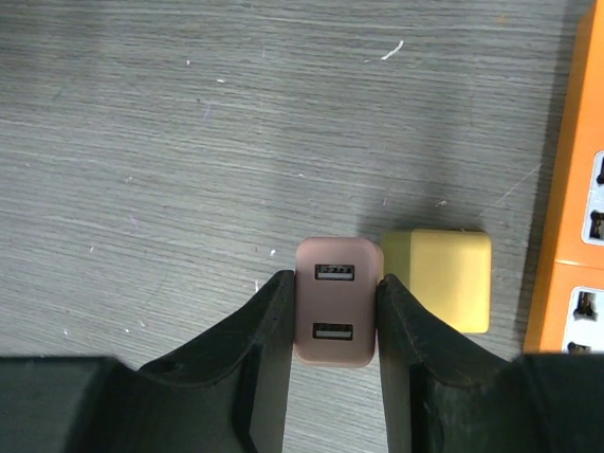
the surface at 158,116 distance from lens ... 10 inches
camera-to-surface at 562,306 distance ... 6 inches
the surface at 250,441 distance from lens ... 3 inches
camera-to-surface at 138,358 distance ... 11 inches
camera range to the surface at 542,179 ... 7 inches
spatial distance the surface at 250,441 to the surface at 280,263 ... 6 inches
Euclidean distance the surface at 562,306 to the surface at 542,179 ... 2 inches
